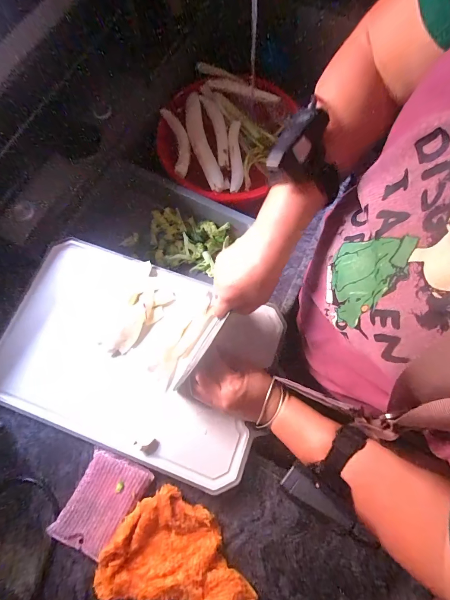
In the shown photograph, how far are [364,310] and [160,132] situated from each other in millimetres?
566

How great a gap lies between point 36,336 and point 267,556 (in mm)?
423

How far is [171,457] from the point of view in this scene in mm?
371

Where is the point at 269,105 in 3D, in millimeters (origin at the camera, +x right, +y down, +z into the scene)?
(95, -423, 637)

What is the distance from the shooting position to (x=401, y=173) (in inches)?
8.48

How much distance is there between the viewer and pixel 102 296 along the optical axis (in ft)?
1.380

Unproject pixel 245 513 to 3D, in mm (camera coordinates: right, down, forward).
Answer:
(25, 276, 367)

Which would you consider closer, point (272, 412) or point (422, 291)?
point (422, 291)

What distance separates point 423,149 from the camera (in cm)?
19.5

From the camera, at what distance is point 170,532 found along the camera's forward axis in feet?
1.145

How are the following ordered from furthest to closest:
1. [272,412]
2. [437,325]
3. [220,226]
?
[220,226], [272,412], [437,325]

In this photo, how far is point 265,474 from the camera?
15.05 inches

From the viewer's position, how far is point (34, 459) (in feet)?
1.229

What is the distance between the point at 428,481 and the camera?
0.258 metres

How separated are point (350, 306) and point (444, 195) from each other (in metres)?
0.103

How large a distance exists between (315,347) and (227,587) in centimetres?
29.8

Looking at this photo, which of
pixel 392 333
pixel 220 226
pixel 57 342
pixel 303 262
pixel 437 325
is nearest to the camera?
pixel 437 325

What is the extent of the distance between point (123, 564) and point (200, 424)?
17.7 centimetres

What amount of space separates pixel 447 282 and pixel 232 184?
1.636ft

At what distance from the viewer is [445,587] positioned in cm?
21.9

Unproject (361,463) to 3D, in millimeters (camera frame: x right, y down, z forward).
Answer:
(134, 162, 284)

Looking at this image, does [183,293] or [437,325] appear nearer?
[437,325]

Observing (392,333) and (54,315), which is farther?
(54,315)
